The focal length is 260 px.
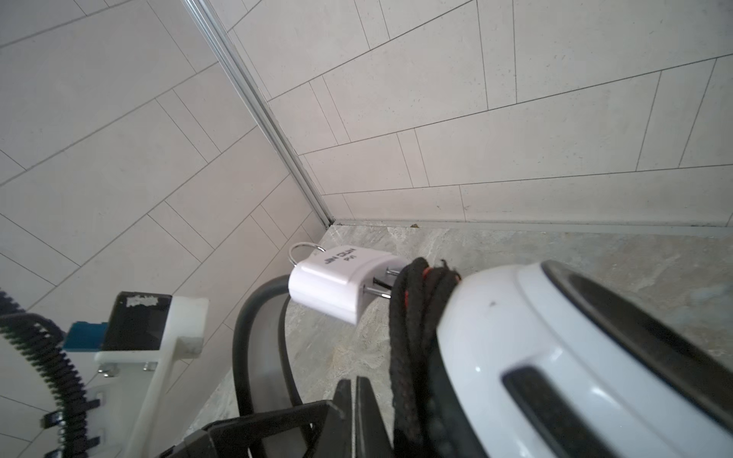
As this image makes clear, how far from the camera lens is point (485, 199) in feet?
1.64

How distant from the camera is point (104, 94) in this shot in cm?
42.9

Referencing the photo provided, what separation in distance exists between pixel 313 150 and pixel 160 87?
0.31 m

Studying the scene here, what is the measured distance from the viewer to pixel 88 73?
414 millimetres

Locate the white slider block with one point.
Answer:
(337, 285)

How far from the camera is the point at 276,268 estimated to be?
690 mm

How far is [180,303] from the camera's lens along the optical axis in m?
0.15

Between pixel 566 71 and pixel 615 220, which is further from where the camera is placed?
pixel 615 220

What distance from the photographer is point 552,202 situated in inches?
17.29

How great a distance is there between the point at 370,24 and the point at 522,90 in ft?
0.78

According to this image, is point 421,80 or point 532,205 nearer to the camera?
point 421,80

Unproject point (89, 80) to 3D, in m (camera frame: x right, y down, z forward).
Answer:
(-0.423, -0.252, 0.415)

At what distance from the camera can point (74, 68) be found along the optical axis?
403mm

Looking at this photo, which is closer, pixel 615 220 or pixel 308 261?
pixel 308 261

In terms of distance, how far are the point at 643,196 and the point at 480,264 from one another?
9.15 inches

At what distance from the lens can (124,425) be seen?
0.12m

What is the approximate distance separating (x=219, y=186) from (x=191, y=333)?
50.2cm

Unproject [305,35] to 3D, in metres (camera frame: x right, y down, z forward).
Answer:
(-0.083, -0.345, 0.449)
